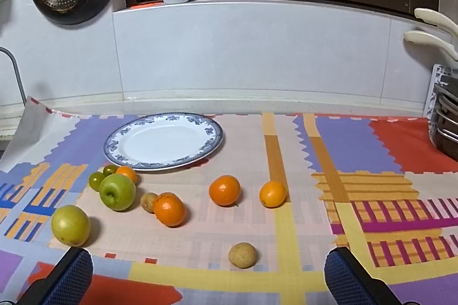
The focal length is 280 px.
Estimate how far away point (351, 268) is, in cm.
8.8
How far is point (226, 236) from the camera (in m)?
0.321
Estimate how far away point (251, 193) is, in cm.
38.6
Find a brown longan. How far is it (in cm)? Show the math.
Position in the image: (243, 255)
Opposite edges: (233, 265), (253, 246)
Size in pixels = √((253 - 233)² + (265 - 246)²) = 28 px
Actual size ≈ 2.8 cm
Depth = focal length · actual size / size in pixels = 280 · 2.8 / 28 = 28.0 cm
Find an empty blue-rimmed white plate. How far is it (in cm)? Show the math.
Position in the image: (205, 124)
Opposite edges: (104, 154), (222, 131)
Size in pixels = √((222 - 104)² + (154 - 131)²) = 120 px
Actual size ≈ 21.9 cm
Depth = focal length · actual size / size in pixels = 280 · 21.9 / 120 = 51.1 cm
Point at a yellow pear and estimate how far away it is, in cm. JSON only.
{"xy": [69, 225], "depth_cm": 28.9}
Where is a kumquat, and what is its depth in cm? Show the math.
Position in the image: (273, 194)
Opposite edges: (263, 205), (282, 185)
Size in pixels = √((282 - 263)² + (205 - 185)²) = 28 px
Actual size ≈ 3.5 cm
Depth = focal length · actual size / size in pixels = 280 · 3.5 / 28 = 35.0 cm
